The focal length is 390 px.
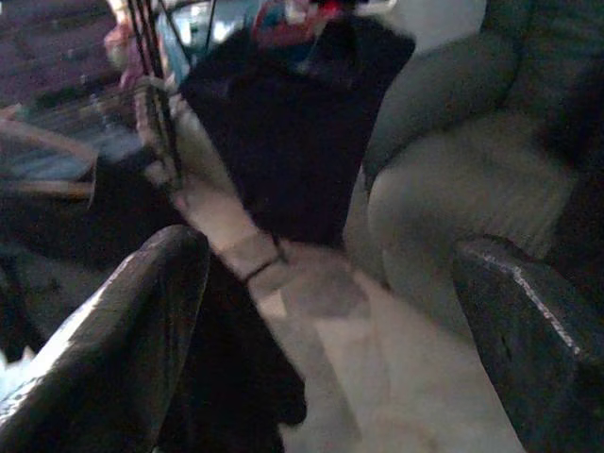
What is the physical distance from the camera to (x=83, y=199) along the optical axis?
1.097ft

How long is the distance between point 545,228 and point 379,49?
0.33 m

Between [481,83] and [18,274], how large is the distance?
886 mm

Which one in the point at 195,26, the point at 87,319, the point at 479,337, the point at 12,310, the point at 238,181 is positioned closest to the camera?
the point at 87,319

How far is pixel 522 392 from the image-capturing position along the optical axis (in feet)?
0.23

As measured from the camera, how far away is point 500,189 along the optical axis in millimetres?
595

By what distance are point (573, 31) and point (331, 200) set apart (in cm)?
65.7

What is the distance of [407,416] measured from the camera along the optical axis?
2.464ft

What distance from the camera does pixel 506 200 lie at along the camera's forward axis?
57.3cm

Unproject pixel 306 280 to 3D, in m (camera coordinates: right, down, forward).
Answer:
(0.009, 0.147, 1.051)

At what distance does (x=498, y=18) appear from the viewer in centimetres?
88.9

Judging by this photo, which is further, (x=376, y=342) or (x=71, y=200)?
(x=376, y=342)

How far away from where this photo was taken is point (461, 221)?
23.41 inches

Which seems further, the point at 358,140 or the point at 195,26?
the point at 195,26

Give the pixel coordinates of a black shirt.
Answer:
[292,123]

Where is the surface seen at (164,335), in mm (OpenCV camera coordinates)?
(-26, 20, 71)

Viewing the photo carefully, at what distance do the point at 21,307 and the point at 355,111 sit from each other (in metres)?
0.49

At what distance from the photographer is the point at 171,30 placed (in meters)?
1.06
